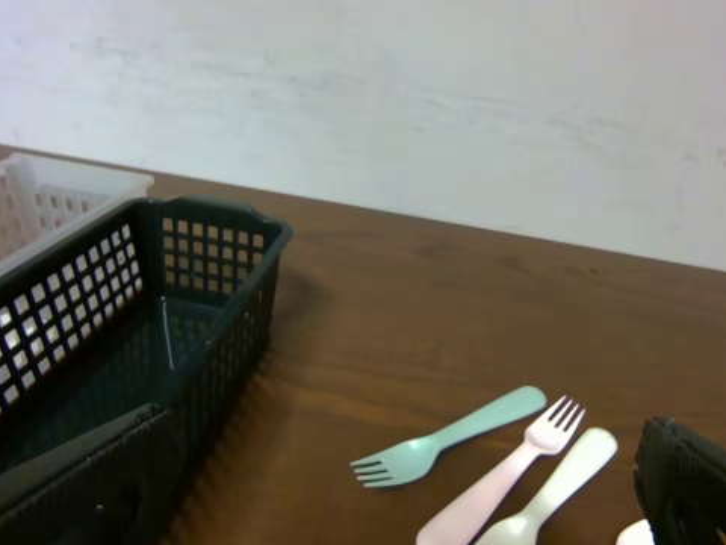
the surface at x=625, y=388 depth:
375 millimetres
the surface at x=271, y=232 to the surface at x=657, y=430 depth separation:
283 millimetres
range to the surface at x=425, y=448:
311 millimetres
